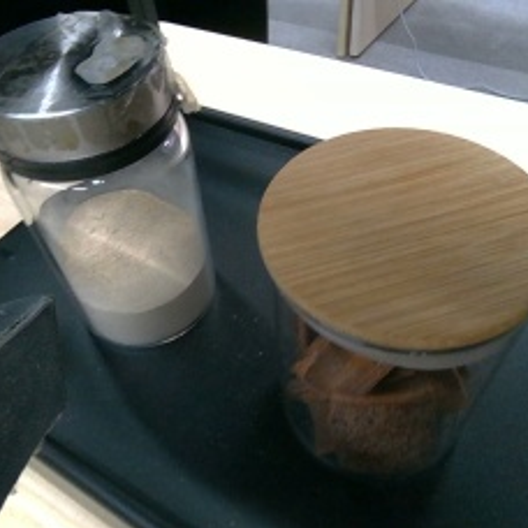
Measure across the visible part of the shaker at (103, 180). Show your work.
Physical size ~ 5.6 cm
Edge pixels: (21, 217), (188, 143)
Size in the image = sqrt((188 - 21)**2 + (217 - 143)**2) = 183 px
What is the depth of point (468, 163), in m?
0.125
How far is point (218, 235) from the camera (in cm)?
23.9
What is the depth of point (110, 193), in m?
0.140
